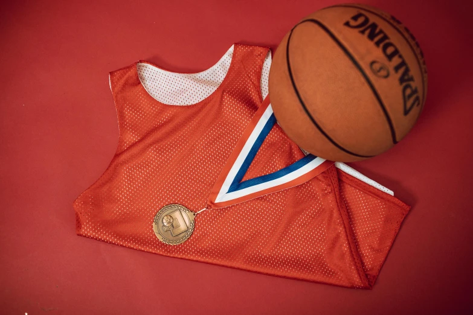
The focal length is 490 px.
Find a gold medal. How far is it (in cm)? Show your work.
Pixel: (174, 224)
Edges: (156, 235), (194, 212)
Apparent span = √((194 − 156)² + (235 − 212)²) = 44 px
Actual span ≈ 7.7 cm
Depth = focal length × actual span ÷ apparent span = 490 × 7.7 ÷ 44 = 85.8 cm
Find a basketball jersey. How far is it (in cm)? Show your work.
Pixel: (197, 160)
Edges: (119, 128), (385, 251)
Apparent span = √((385 − 119)² + (251 − 128)²) = 293 px
Actual span ≈ 50.6 cm
Depth = focal length × actual span ÷ apparent span = 490 × 50.6 ÷ 293 = 84.6 cm
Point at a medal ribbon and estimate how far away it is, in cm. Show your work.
Pixel: (244, 158)
Edges: (197, 212), (311, 154)
Apparent span = √((311 − 197)² + (212 − 154)²) = 128 px
Actual span ≈ 21.8 cm
Depth = focal length × actual span ÷ apparent span = 490 × 21.8 ÷ 128 = 83.5 cm
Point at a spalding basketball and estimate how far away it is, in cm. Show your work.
Pixel: (348, 82)
Edges: (286, 132), (409, 32)
Apparent span = √((409 − 286)² + (132 − 32)²) = 159 px
Actual span ≈ 21.5 cm
Depth = focal length × actual span ÷ apparent span = 490 × 21.5 ÷ 159 = 66.3 cm
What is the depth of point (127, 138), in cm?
85.3
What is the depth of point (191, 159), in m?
0.848
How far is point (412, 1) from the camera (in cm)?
91.0
